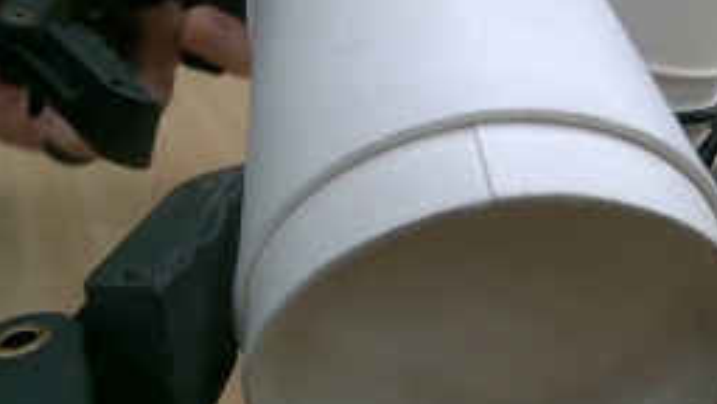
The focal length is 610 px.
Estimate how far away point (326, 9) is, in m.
0.088
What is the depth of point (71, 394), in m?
0.055
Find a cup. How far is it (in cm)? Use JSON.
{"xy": [474, 186], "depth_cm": 5.9}
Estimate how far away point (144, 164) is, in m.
0.160
